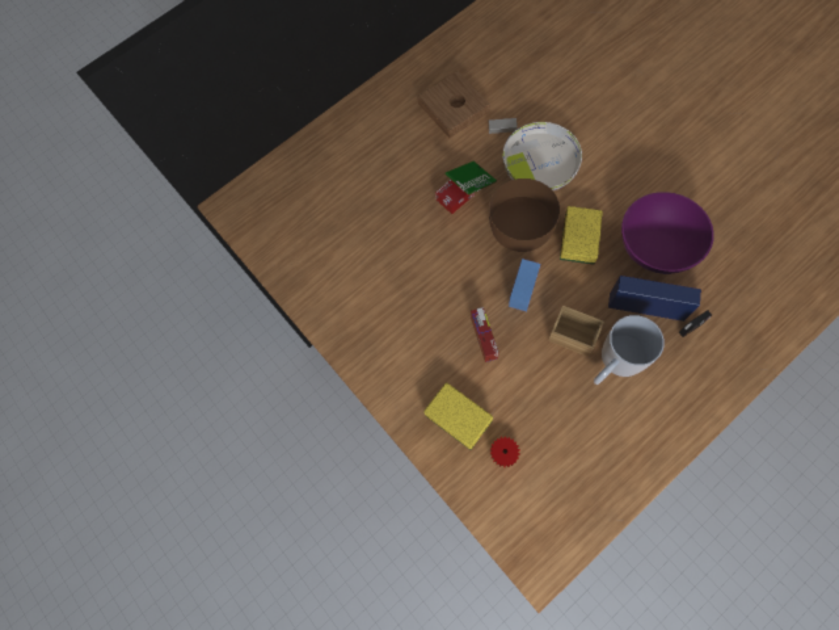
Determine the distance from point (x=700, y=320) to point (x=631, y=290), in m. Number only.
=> 0.116
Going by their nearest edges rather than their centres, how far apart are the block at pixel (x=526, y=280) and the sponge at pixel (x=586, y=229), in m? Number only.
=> 0.047
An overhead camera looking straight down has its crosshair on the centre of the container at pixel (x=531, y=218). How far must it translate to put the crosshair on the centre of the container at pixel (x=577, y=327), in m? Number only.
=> 0.221
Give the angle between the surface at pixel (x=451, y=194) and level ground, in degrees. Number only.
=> 1
